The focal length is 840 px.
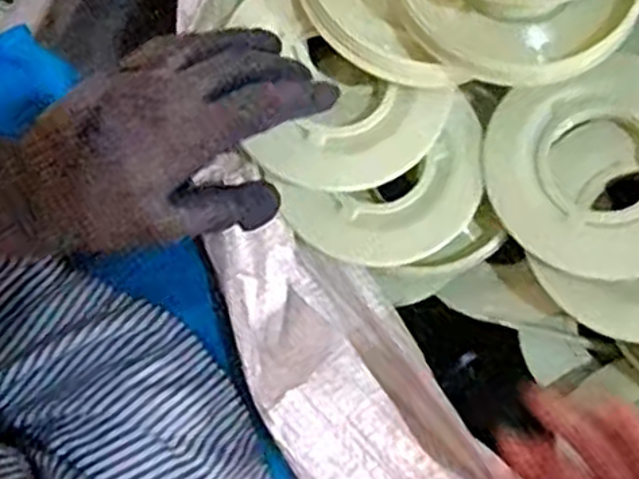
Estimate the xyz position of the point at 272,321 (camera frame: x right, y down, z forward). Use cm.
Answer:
(-2.7, 4.5, 48.2)

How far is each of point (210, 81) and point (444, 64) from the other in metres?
0.135

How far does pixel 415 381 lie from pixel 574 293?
106 millimetres

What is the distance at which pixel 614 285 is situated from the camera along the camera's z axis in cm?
50.2

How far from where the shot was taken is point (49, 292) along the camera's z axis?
48.8cm

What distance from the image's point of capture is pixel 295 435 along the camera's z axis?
445 millimetres

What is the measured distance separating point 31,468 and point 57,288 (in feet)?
0.327

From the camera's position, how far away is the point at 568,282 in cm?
51.2

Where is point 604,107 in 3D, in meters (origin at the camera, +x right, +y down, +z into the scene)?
(0.167, -0.079, 0.501)

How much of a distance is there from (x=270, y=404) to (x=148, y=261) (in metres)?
0.112

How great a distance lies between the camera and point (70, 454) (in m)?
0.488

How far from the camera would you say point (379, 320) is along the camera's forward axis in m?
0.517

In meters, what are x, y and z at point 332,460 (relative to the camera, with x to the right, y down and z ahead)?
(0.005, 0.110, 0.447)

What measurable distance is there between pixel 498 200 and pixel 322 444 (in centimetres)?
17.5

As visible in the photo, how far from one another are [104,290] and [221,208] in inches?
4.88

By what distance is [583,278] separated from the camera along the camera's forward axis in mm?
499

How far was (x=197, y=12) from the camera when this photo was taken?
49.1 centimetres

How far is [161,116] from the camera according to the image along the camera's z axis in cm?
38.0

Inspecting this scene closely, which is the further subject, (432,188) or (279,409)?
(432,188)
